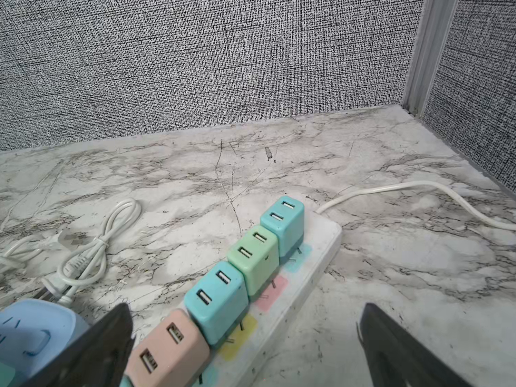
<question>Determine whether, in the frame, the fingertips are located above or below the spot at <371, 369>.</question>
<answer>Above.</answer>
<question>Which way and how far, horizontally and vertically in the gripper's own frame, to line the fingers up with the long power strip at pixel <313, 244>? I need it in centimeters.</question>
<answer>6.4 centimeters to the right; 6.5 centimeters down.</answer>
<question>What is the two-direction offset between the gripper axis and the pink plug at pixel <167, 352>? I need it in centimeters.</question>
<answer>5.0 centimeters to the left; 5.5 centimeters down.</answer>
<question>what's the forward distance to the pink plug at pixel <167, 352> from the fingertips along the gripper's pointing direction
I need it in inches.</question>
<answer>About 0.7 inches.</answer>
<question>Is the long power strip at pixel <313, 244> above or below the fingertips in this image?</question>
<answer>Above.</answer>
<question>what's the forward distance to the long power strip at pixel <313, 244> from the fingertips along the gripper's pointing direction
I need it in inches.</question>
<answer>About 4.9 inches.</answer>
